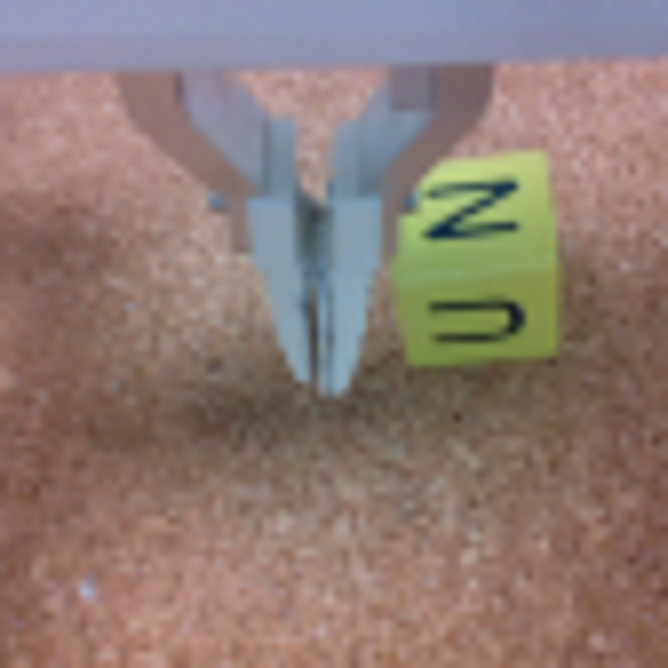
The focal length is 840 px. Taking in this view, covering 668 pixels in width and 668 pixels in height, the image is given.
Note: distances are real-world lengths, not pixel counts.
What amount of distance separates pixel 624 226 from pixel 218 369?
0.356 feet

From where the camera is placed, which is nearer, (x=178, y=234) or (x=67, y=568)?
(x=67, y=568)

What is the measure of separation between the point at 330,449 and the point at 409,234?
5.3 centimetres

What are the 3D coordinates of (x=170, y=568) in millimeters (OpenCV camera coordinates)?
(-38, 52, 186)

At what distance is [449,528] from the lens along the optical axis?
0.177 m

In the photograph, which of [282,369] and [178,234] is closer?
[282,369]

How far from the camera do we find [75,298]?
23.8cm

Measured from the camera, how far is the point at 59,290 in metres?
0.241

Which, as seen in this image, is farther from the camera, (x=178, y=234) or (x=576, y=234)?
(x=178, y=234)

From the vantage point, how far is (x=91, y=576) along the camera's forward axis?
18.9 centimetres

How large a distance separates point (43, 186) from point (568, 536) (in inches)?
7.63

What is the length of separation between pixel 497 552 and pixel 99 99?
208 mm

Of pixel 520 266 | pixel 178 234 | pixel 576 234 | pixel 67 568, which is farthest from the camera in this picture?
pixel 178 234

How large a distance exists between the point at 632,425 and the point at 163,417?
111 mm

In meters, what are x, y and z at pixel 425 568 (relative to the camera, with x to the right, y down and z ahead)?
(0.017, 0.048, 0.173)

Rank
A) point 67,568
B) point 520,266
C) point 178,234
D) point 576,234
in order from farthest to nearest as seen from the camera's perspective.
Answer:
1. point 178,234
2. point 576,234
3. point 67,568
4. point 520,266

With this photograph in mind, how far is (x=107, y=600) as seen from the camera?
185mm

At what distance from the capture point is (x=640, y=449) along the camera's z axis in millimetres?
178

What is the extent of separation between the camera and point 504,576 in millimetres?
169

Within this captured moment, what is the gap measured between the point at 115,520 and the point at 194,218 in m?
0.093

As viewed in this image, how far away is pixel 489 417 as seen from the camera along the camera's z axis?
7.47 inches

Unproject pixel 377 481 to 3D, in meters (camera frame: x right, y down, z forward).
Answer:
(0.008, 0.033, 0.187)

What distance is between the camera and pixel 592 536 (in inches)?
6.67
